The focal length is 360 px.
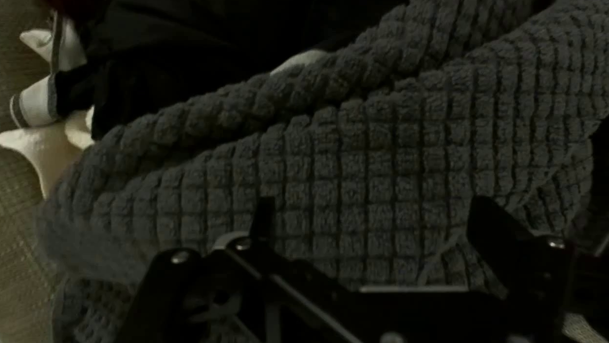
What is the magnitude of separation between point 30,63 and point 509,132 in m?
0.395

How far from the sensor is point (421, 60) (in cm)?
17.1

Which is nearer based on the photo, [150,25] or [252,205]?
[252,205]

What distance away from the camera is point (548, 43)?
6.85 inches

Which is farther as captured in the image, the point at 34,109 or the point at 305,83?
the point at 34,109

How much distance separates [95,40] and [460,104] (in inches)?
9.27

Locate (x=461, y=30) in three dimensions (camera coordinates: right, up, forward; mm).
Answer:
(77, 69, 175)

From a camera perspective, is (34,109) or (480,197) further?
(34,109)

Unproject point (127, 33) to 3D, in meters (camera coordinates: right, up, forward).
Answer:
(-0.115, 0.090, 0.233)

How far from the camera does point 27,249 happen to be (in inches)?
12.14

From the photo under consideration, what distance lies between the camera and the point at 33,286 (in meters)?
0.310

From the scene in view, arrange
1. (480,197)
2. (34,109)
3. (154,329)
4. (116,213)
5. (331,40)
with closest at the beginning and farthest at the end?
(154,329), (480,197), (116,213), (331,40), (34,109)

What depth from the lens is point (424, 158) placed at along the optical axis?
16.6 centimetres

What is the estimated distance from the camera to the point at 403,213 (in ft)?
0.547

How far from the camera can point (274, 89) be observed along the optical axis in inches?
6.72

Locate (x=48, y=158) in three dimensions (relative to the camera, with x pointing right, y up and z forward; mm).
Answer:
(-218, 11, 306)

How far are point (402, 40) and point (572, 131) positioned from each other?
0.100 metres

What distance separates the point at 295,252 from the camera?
0.167 m

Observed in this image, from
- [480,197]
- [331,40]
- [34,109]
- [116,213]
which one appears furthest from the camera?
[34,109]

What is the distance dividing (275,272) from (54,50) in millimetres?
338

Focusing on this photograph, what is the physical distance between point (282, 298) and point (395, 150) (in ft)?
0.329

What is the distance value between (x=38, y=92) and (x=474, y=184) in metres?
0.345

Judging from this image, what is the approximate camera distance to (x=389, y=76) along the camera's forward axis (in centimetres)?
17.0
